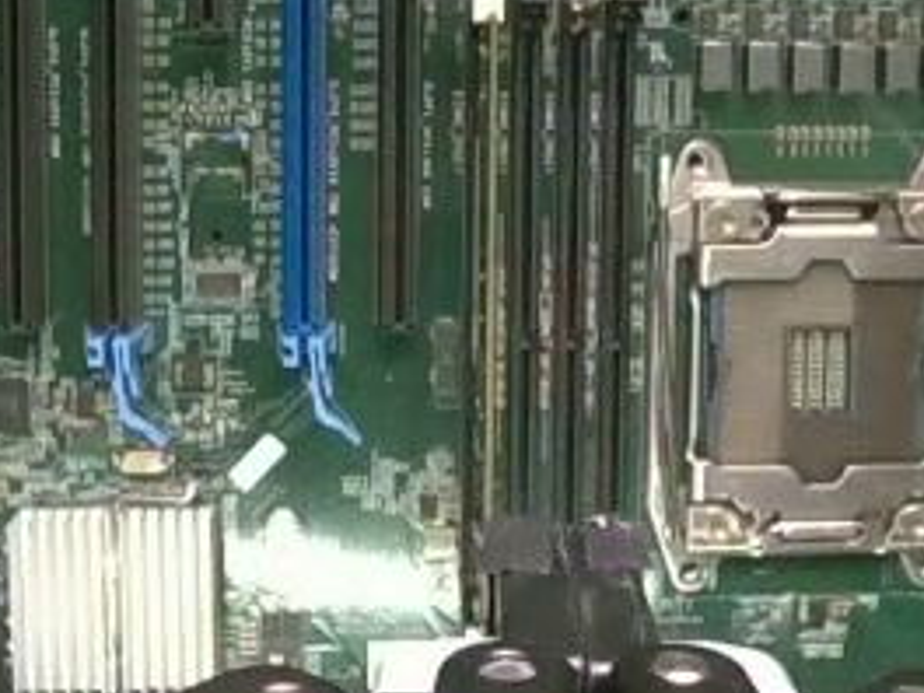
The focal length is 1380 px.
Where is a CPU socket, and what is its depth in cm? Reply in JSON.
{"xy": [817, 323], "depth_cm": 31.1}
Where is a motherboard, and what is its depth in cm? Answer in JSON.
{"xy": [505, 127], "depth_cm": 30.5}
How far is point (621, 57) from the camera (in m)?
0.304
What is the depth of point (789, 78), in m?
0.305
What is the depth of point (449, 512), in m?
0.310
